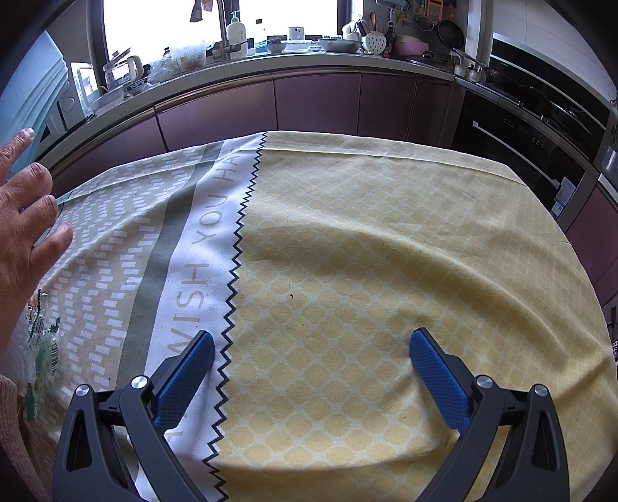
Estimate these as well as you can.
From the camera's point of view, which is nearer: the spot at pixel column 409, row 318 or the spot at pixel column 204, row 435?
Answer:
The spot at pixel column 204, row 435
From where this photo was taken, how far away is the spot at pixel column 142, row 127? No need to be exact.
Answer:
Approximately 419 mm
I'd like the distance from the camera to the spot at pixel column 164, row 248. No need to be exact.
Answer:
Approximately 153 mm
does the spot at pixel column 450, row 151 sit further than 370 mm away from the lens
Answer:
No
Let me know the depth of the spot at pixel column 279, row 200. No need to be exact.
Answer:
Approximately 179 mm
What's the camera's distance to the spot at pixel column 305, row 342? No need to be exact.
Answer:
Approximately 114 mm
